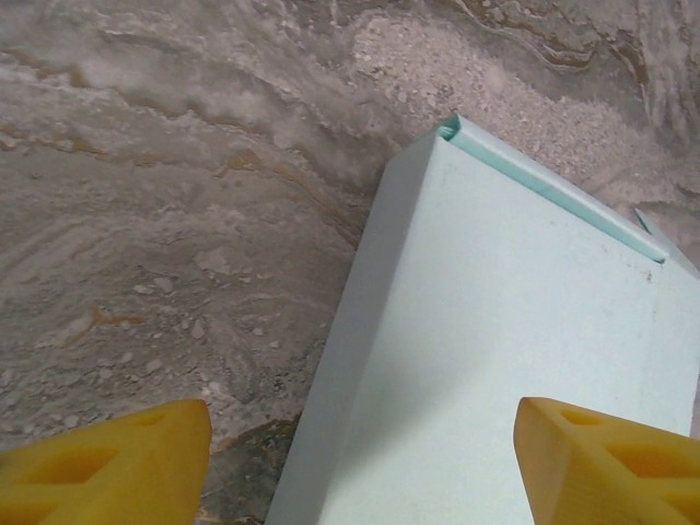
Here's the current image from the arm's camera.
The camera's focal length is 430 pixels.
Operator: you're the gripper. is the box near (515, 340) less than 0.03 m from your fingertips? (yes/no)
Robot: no
